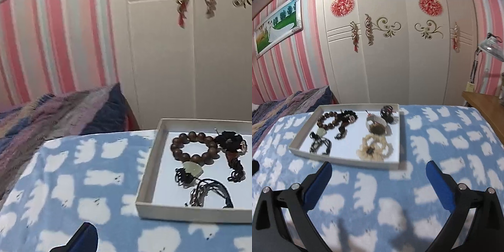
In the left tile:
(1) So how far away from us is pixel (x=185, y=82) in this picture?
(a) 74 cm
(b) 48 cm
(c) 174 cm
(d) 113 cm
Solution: d
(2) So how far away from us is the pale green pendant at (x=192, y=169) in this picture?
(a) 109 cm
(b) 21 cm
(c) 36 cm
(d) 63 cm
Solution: c
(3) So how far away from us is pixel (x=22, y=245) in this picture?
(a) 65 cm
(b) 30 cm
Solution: b
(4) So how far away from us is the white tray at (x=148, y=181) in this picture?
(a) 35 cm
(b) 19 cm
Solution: a
